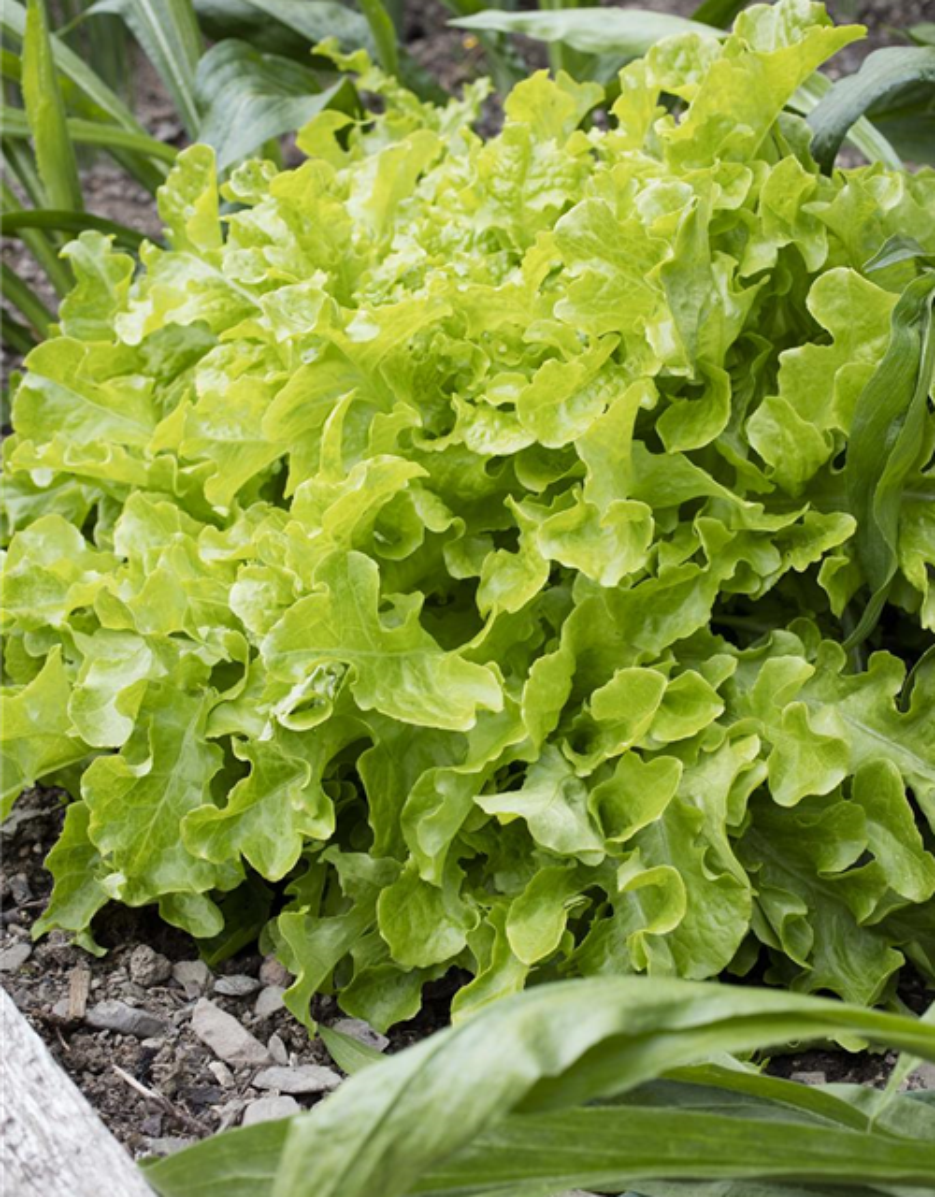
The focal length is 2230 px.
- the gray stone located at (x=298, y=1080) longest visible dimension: 0.027 m.
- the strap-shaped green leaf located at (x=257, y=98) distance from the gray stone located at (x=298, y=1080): 0.459 m.
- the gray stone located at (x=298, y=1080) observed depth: 0.710 m.
